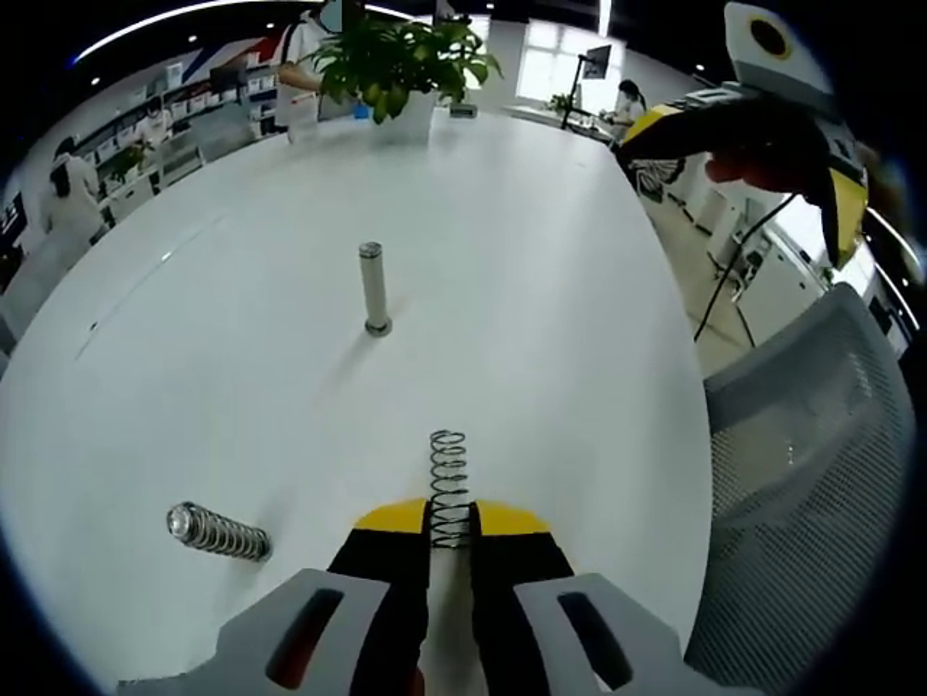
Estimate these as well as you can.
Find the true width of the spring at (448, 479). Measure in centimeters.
Probably around 1.7 centimeters.

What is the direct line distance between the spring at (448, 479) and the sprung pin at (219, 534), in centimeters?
Around 10.0 centimeters.

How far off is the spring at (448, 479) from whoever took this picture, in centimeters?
13.3 centimeters.

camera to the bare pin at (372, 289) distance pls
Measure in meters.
About 0.158 meters from the camera.

